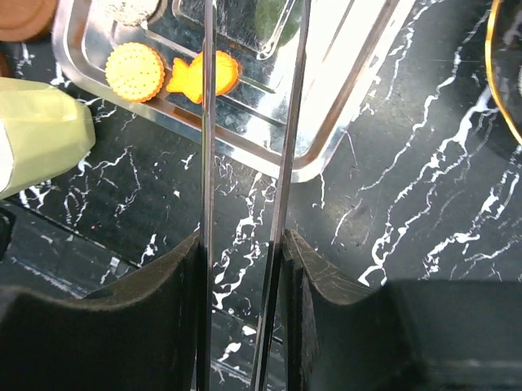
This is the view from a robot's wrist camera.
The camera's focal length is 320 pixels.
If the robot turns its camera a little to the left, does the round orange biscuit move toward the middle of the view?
yes
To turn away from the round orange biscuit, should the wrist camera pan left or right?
right
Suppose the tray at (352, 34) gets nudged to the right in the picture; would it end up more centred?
no
